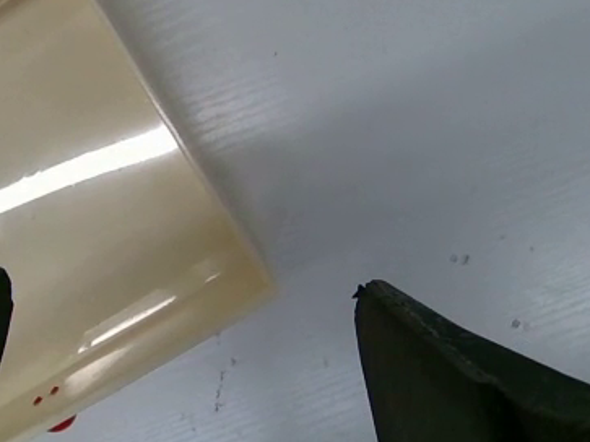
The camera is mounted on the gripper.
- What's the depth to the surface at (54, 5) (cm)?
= 27.6
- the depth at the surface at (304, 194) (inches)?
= 11.7
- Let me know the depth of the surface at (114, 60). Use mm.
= 281
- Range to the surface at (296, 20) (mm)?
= 290
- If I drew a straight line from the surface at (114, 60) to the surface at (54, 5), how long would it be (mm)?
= 37
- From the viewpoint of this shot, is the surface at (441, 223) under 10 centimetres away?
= no
